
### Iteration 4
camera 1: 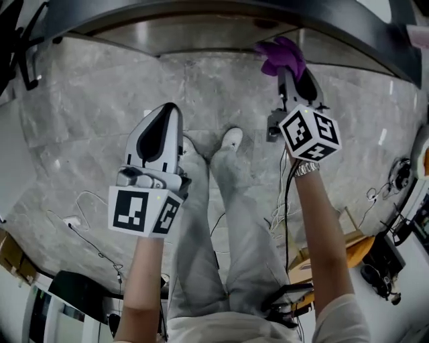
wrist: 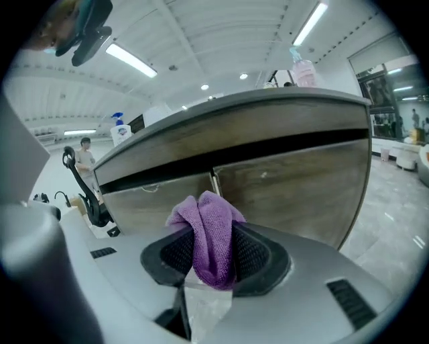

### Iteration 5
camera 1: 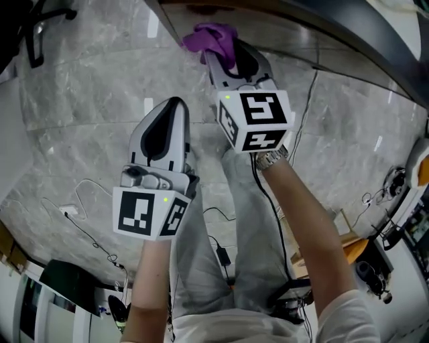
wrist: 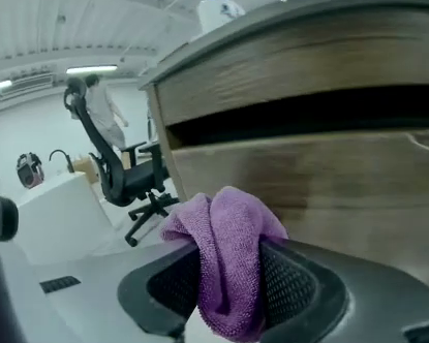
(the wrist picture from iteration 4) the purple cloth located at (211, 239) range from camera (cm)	8.0
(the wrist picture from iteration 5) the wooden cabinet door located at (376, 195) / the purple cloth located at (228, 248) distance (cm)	11.3
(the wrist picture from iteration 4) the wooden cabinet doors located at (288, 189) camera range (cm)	14.3
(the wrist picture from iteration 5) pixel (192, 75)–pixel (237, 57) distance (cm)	4.6
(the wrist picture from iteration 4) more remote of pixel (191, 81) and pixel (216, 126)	pixel (191, 81)
